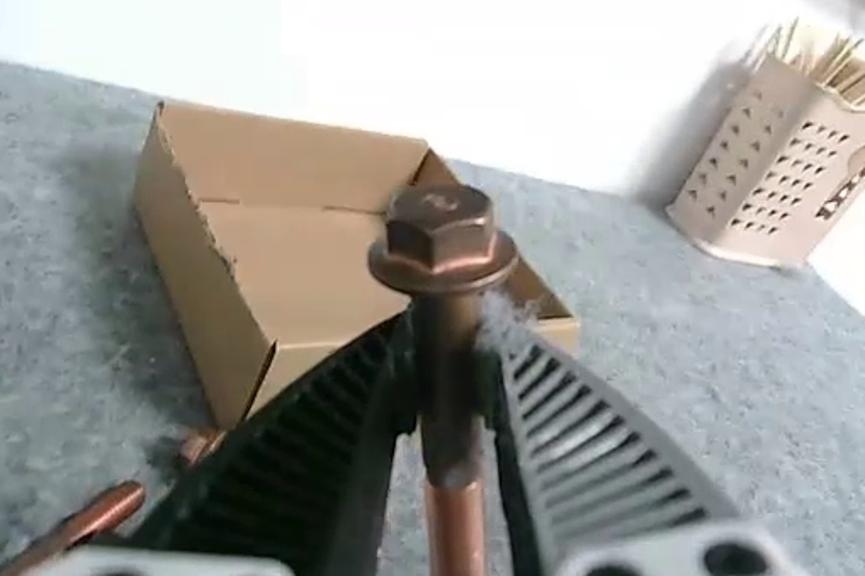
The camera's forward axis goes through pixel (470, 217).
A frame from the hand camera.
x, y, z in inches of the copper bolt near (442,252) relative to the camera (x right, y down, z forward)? (-0.2, 0.2, 4.3)
